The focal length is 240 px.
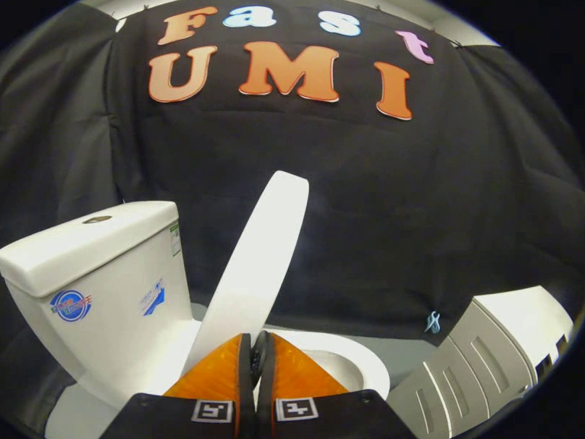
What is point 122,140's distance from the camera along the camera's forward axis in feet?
3.03

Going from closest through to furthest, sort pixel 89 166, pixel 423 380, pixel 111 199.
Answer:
pixel 423 380 → pixel 89 166 → pixel 111 199

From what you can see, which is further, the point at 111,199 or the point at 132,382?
the point at 111,199

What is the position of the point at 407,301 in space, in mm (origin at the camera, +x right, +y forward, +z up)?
(660, 1130, -490)

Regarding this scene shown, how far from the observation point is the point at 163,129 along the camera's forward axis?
91.5 centimetres

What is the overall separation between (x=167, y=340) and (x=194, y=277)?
81.7 cm

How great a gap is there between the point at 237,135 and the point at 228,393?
39.54 inches

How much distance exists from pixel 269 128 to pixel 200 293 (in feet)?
3.38

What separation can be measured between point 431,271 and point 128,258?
1.28 metres

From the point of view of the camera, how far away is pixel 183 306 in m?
0.50

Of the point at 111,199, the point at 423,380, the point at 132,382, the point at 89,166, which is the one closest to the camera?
the point at 132,382

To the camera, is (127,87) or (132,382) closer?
(132,382)

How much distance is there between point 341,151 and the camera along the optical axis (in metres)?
0.93

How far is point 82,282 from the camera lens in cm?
18.0

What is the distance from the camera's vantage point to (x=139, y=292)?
1.007 feet

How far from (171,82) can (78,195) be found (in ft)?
2.51

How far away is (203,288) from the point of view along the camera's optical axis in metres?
1.18

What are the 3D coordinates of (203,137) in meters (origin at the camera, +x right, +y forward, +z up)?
(-0.368, 0.927, 0.422)

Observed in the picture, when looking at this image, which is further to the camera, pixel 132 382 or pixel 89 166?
pixel 89 166

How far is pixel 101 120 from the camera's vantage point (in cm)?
82.0

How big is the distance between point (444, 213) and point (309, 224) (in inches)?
26.49

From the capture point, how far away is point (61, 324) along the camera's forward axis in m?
0.13

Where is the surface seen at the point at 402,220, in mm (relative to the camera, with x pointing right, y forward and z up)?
(502, 1002, 6)
